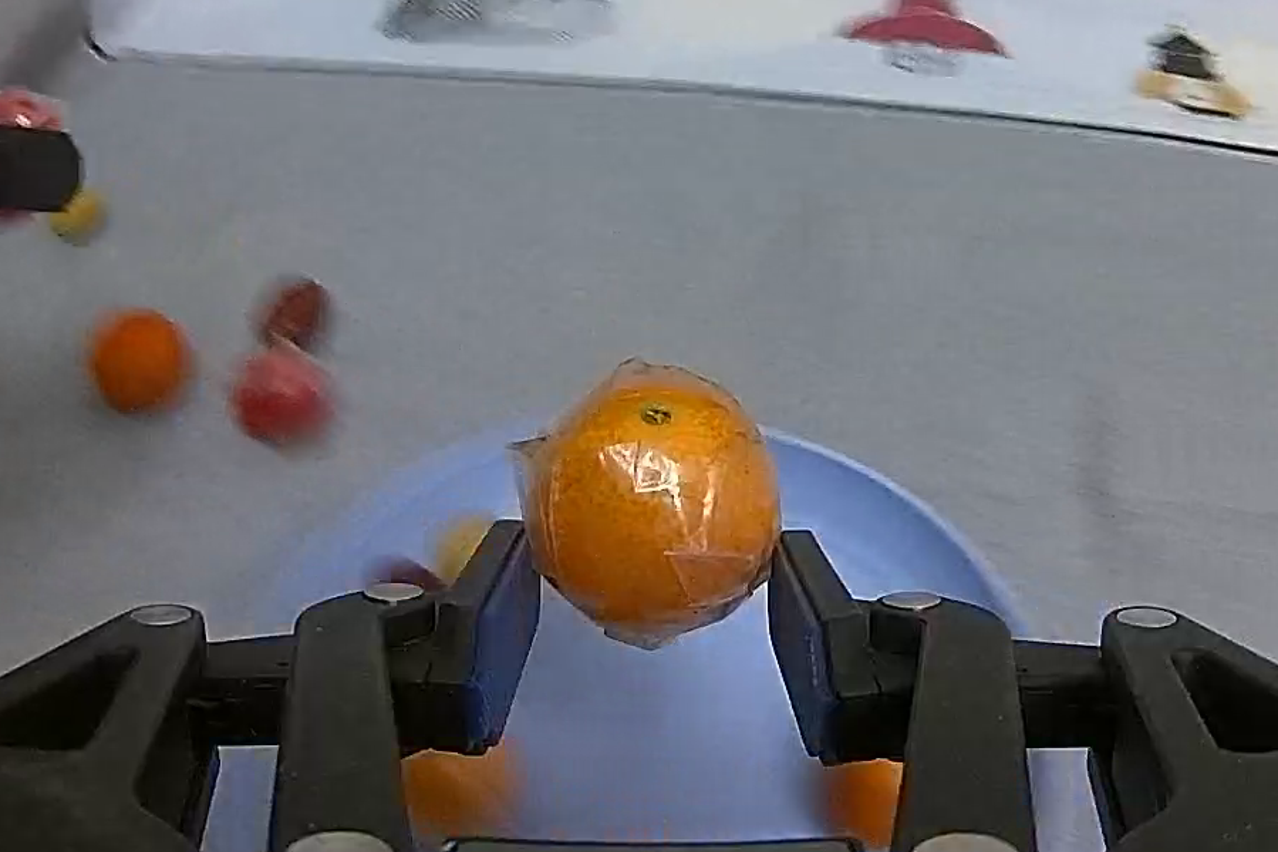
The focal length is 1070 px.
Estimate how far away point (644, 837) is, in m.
0.235
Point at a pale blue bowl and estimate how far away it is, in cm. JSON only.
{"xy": [893, 531], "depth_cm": 28.0}
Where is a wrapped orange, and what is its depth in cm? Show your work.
Pixel: (651, 509)
Opposite edges: (575, 407), (734, 609)
Apparent size = sqrt((734 - 575)**2 + (609 - 407)**2) = 257 px
True size ~ 3.4 cm
Depth = focal length * true size / apparent size = 1070 * 3.4 / 257 = 14.2 cm
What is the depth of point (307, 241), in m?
0.412
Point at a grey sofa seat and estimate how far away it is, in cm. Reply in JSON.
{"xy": [1163, 317], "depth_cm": 35.9}
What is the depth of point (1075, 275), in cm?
38.0
